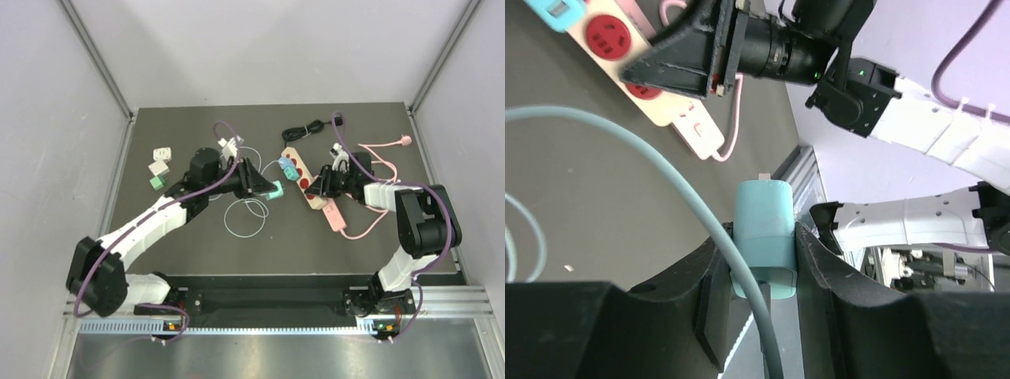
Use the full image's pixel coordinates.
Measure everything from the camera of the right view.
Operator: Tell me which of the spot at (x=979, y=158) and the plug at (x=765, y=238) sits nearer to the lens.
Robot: plug at (x=765, y=238)
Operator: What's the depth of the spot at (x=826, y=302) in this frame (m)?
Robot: 0.069
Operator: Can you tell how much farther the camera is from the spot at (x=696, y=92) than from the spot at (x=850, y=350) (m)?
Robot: 0.241
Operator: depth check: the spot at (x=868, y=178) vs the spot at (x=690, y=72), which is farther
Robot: spot at (x=868, y=178)
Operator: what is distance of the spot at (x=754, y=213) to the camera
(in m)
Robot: 0.133
